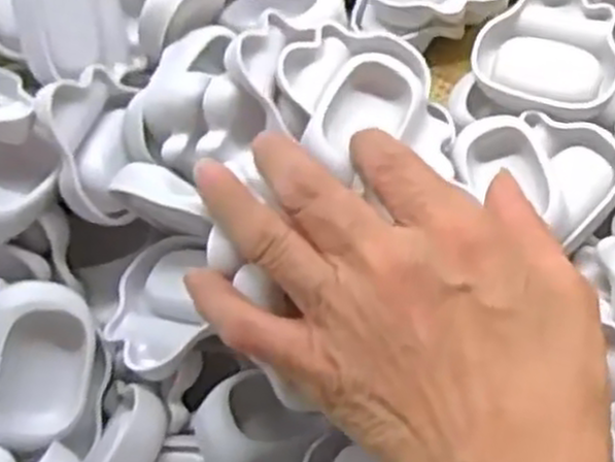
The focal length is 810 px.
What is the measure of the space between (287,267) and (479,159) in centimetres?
12.1

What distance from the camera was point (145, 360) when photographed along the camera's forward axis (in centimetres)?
33.5

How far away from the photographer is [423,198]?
10.28 inches

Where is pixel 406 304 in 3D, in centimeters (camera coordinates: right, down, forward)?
(3.0, 2.2, 24.6)

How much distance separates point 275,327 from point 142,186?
0.337 ft

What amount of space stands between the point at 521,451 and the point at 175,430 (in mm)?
156

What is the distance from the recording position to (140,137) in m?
0.36

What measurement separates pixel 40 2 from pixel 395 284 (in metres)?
0.21

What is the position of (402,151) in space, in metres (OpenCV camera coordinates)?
(0.032, -0.027, 0.275)

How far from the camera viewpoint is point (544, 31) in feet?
1.16

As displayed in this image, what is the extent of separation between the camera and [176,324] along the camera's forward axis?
1.145ft

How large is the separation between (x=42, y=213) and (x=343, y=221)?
0.15 m

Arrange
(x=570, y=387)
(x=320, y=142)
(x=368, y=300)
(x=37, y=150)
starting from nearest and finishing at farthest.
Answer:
(x=570, y=387)
(x=368, y=300)
(x=320, y=142)
(x=37, y=150)

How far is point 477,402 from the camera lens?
0.757 ft

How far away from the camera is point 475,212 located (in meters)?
0.26

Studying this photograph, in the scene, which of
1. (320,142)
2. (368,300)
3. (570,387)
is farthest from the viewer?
(320,142)

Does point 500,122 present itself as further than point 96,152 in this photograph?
No

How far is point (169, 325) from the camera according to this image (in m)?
0.35

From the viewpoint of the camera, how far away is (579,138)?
331 mm

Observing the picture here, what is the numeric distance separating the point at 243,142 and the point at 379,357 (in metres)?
0.13

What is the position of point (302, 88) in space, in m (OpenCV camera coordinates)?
(-0.002, -0.059, 0.342)

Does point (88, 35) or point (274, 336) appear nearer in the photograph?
point (274, 336)

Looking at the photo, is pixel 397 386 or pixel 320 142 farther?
pixel 320 142
